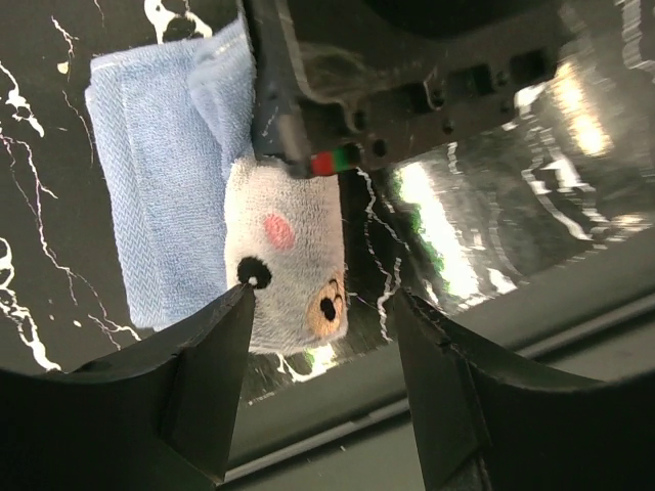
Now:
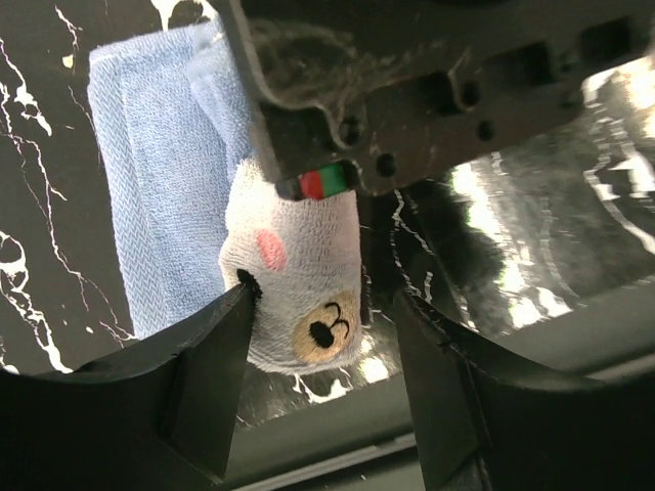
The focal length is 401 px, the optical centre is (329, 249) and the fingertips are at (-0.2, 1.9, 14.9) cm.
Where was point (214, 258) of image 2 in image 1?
[208, 247]
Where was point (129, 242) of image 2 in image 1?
[127, 234]
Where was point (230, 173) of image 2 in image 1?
[225, 170]
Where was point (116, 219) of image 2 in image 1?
[115, 213]
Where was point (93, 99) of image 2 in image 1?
[94, 103]
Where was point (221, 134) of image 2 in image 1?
[216, 135]
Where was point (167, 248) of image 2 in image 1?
[162, 239]
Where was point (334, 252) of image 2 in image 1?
[330, 233]
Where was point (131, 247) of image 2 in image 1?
[129, 238]
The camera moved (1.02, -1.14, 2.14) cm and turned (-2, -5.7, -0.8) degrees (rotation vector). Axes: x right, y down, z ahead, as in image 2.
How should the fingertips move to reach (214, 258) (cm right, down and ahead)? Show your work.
In image 1: (208, 247)
Lens distortion: small
With the camera's turn undone = (208, 247) rotated by (2, 5.7, 0.8) degrees = (250, 232)
Shift in x = 250 - 214 = 36 px
Pixels from centre = 250 - 329 = -79 px
Depth = (focal length * move right - pixels from centre * move ahead) / shift = (401 * 1.02 - (-79) * 2.14) / 36 = (409.02 - (-169.06)) / 36 = 578.08 / 36 = 16.1 cm
Right of the camera = (x - centre x) * depth / focal length = (214 - 329) * 16.1 / 401 = -4.6 cm
Down from the camera = (y - centre y) * depth / focal length = (258 - 249) * 16.1 / 401 = 0.4 cm
Offset = (right, down, depth) - fingertips = (-4.6, 0.4, 16.1) - (-0.2, 1.9, 14.9) = (-4.4, -1.5, 1.2) cm
Would the fingertips close on that exact spot? no
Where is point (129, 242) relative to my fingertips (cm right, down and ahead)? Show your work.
In image 1: (127, 234)
Lens distortion: small
With the camera's turn undone = (127, 234) rotated by (2, 5.7, 0.8) degrees = (175, 218)
Shift in x = 175 - 129 = 46 px
Pixels from centre = 175 - 329 = -154 px
Depth = (focal length * move right - pixels from centre * move ahead) / shift = (401 * 1.02 - (-154) * 2.14) / 46 = (409.02 - (-329.56)) / 46 = 738.58 / 46 = 16.1 cm
Right of the camera = (x - centre x) * depth / focal length = (129 - 329) * 16.1 / 401 = -8.0 cm
Down from the camera = (y - centre y) * depth / focal length = (242 - 249) * 16.1 / 401 = -0.3 cm
Offset = (right, down, depth) - fingertips = (-8.0, -0.3, 16.1) - (-0.2, 1.9, 14.9) = (-7.8, -2.2, 1.2) cm
Would the fingertips close on that exact spot? no
